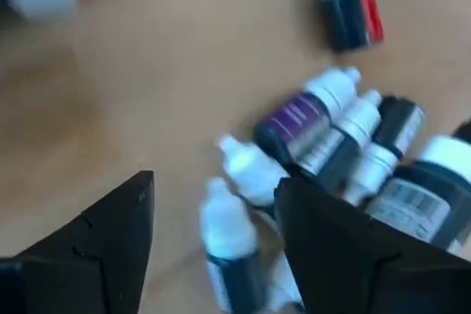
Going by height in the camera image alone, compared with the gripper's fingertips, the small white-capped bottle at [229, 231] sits lower.
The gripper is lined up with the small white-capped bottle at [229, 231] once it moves 0.5 cm to the right and 1.8 cm down.
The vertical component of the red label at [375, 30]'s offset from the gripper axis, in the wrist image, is 4.4 cm up.
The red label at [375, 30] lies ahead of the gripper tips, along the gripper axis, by 4.2 cm.
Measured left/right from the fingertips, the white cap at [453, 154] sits 9.7 cm to the right.
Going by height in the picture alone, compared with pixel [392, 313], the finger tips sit higher.
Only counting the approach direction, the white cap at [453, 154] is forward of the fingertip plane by 3.0 cm.
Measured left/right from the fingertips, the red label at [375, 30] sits 6.3 cm to the right.
